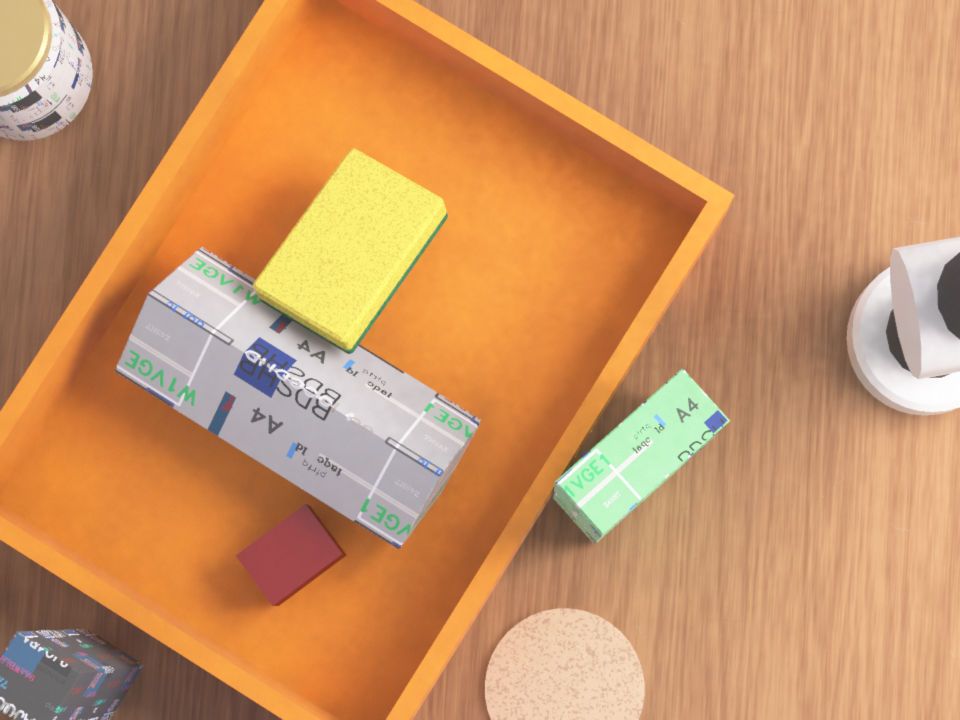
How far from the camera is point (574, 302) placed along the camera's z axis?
1468mm

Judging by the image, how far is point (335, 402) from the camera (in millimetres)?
1376

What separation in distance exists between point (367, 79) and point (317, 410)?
234mm

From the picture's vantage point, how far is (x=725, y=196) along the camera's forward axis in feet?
4.593

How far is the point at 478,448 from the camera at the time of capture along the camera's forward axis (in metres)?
1.460

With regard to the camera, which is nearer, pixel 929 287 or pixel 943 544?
pixel 929 287

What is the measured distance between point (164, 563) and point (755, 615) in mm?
363

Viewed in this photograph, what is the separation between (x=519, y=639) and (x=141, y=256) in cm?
32.8

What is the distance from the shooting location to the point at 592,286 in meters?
1.469

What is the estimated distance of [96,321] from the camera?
56.56 inches

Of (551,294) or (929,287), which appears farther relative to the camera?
(551,294)

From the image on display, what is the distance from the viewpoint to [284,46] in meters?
1.479

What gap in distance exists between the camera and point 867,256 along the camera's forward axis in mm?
1469

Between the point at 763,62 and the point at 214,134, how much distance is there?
0.345m

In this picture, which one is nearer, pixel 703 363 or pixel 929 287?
pixel 929 287

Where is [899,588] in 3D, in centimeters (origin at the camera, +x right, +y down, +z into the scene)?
(25.6, 13.9, 144.7)

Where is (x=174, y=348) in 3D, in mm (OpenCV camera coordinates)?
(-179, -7, 1392)

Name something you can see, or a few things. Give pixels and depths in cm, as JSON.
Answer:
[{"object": "block", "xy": [291, 555], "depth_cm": 142.2}, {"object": "sponge", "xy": [351, 250], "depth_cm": 140.1}]
